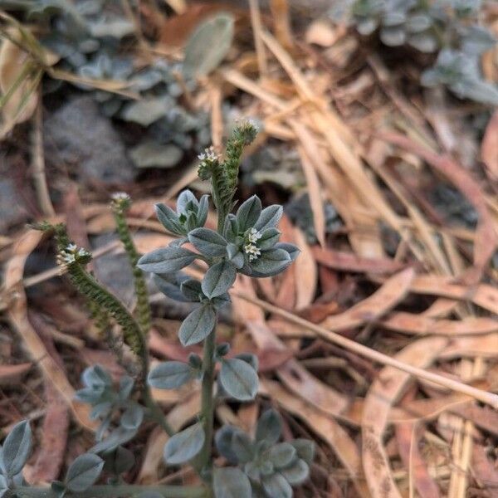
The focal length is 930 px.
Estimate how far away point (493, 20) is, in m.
0.44
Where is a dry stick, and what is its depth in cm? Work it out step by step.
Location: (40, 163)
Endpoints: (39, 98), (44, 215)
Apparent size = √((44 - 39)² + (215 - 98)²) = 117 px
Actual size ≈ 4.8 cm
Depth = focal length · actual size / apparent size = 930 · 4.8 / 117 = 38.2 cm
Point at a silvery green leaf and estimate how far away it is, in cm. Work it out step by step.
Location: (208, 46)
Endpoints: (187, 78), (228, 15)
Apparent size = √((228 - 187)² + (78 - 15)²) = 75 px
Actual size ≈ 3.3 cm
Depth = focal length · actual size / apparent size = 930 · 3.3 / 75 = 40.9 cm
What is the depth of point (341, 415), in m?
0.34
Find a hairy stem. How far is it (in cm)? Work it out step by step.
Location: (136, 270)
Endpoints: (118, 207), (148, 330)
Apparent size = √((148 - 118)² + (330 - 207)²) = 127 px
Actual size ≈ 4.2 cm
Depth = focal length · actual size / apparent size = 930 · 4.2 / 127 = 30.8 cm
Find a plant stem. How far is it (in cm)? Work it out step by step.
Location: (115, 492)
Endpoints: (16, 492), (207, 490)
Apparent size = √((207 - 16)² + (492 - 490)²) = 191 px
Actual size ≈ 6.1 cm
Depth = focal length · actual size / apparent size = 930 · 6.1 / 191 = 29.7 cm
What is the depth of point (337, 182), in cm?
39.0
